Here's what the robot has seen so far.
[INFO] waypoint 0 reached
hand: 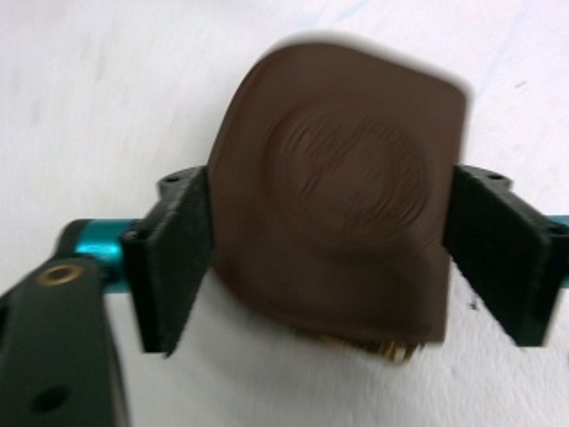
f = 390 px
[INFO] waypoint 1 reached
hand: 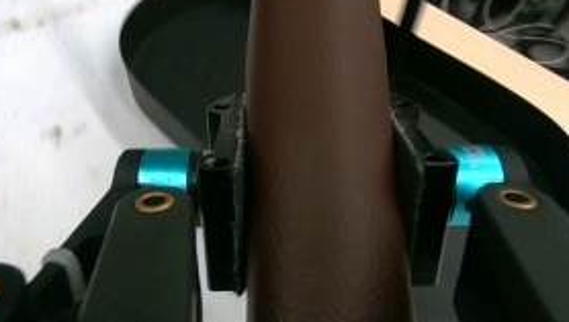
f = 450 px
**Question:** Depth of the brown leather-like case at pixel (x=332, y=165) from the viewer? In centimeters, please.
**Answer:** I'd say 8.8 cm.

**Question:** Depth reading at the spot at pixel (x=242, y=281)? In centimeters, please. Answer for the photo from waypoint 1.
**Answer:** The depth is 9.2 cm.

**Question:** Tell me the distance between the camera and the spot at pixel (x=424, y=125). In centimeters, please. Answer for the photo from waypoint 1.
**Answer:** Approximately 27.1 cm.

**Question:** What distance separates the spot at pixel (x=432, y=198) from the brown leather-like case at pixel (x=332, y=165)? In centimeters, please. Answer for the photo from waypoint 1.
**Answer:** roughly 2.0 cm

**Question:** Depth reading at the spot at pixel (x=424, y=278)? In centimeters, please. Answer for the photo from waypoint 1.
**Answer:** It's roughly 9.3 cm from the lens.

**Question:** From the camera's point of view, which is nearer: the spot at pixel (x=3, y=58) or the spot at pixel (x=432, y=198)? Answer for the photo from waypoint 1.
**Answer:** The spot at pixel (x=432, y=198).

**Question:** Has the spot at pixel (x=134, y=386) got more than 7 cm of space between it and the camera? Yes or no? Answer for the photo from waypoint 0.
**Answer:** yes

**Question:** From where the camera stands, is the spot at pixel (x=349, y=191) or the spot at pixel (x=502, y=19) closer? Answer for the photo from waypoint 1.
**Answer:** The closer one is the spot at pixel (x=349, y=191).

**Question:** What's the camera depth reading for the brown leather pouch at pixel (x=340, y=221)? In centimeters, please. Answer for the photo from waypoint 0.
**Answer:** Roughly 11.7 cm.

